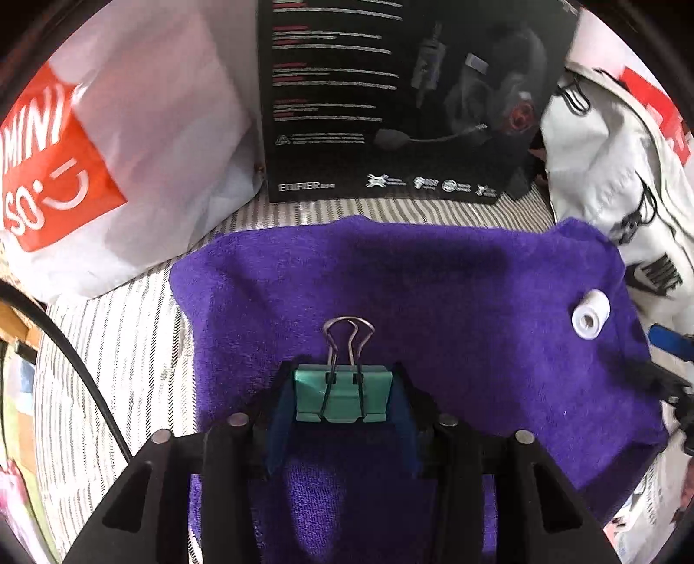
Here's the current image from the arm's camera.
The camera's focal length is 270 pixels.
what depth is pixel (295, 448) at
Roughly is fine.

I'd estimate 107 millimetres.

what depth is pixel (327, 322) at
Roughly is fine.

I'd estimate 137 millimetres.

what depth is pixel (225, 202) at
Roughly is fine.

I'd estimate 161 millimetres.

